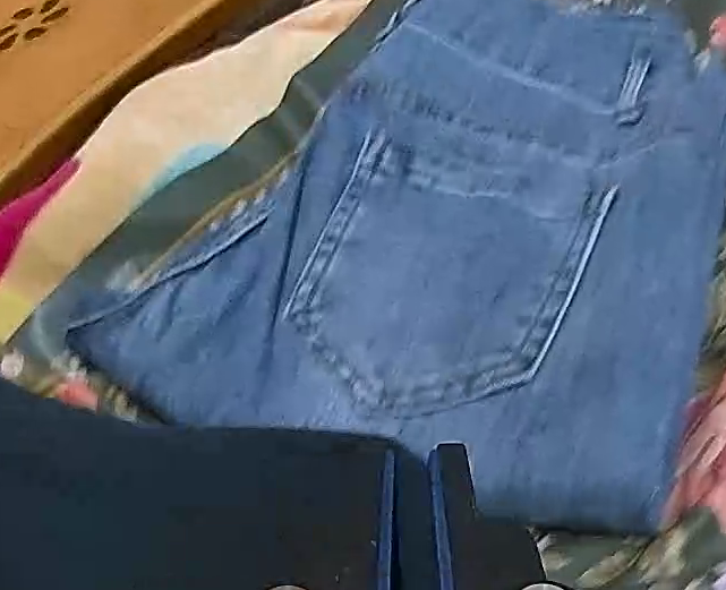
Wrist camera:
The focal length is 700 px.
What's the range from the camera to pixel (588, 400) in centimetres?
20.7 cm.
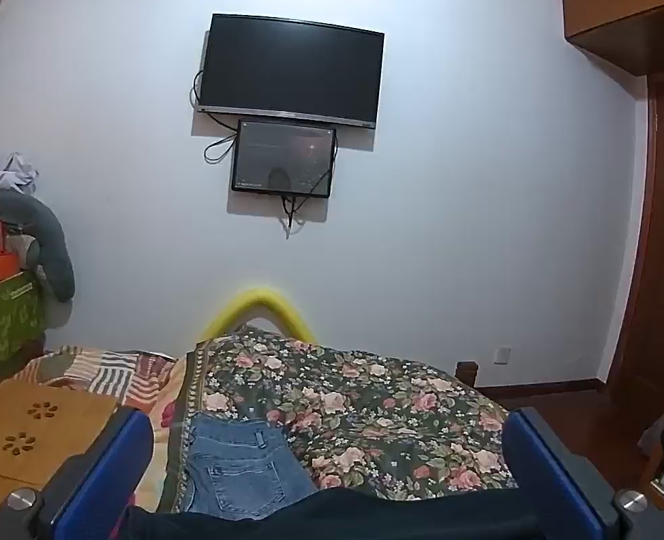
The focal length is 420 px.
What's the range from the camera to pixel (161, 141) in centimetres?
155.9 cm.
